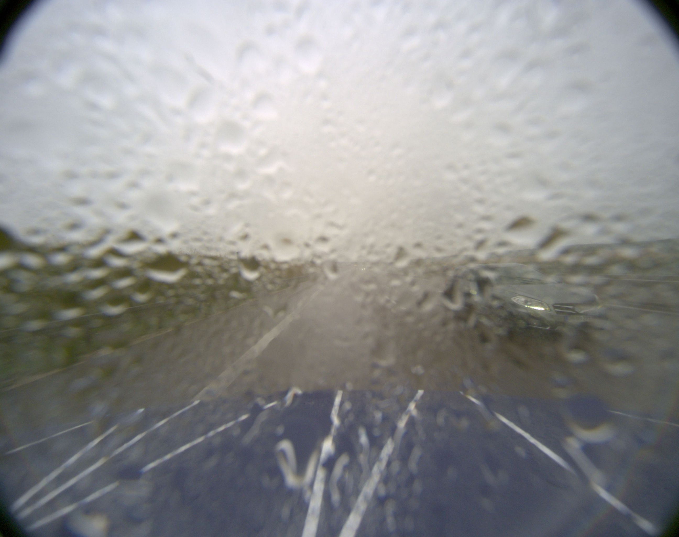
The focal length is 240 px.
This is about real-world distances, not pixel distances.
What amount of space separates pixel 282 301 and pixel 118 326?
711 centimetres

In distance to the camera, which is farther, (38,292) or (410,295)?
(410,295)

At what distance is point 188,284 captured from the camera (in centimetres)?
1414

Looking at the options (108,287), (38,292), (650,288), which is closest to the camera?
(38,292)

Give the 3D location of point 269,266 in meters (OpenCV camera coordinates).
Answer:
(-10.34, -0.74, 34.49)

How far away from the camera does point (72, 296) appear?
8.17m

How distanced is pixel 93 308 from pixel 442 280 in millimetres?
12169

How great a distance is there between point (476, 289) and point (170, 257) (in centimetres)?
1849

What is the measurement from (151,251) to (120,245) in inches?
58.9

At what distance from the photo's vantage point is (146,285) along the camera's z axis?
38.0 feet

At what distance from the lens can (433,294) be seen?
926 centimetres

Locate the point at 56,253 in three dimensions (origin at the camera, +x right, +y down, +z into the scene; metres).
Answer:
(-11.35, -0.72, 9.51)

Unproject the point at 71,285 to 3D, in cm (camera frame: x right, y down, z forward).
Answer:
(-984, 51, 870)

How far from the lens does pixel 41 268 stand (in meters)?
8.75

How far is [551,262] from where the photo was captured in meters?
36.8

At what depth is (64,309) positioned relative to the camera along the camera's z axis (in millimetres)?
7383

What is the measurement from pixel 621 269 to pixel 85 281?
41.8 metres

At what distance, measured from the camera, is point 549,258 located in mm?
38277

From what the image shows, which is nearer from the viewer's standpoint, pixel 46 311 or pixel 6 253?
pixel 46 311

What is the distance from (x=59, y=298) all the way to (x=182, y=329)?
4.73 m

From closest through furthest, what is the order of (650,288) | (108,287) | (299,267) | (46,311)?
(46,311) < (650,288) < (108,287) < (299,267)

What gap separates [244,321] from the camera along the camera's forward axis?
7.88m

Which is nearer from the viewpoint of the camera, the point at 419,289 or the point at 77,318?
the point at 77,318
